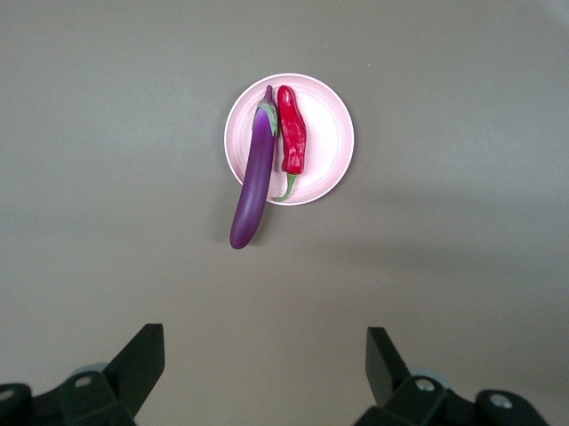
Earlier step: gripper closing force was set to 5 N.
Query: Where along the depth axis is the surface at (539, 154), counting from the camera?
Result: about 54.1 centimeters
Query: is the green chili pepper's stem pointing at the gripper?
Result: Yes, but the pepper is red.
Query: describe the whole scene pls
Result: A long purple eggplant and a red chili pepper lie side by side on a round pink plate, with the eggplant hanging over the edge. The plate sits on a plain grey surface. Two black gripper fingers show at the bottom corners of the view.
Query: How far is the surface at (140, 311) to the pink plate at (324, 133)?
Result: about 44.4 centimeters
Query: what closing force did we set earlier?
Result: The gripper closing force was set to 5 N.
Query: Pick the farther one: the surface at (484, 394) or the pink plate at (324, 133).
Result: the pink plate at (324, 133)
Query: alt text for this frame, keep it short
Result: Eggplant and red pepper on pink plate
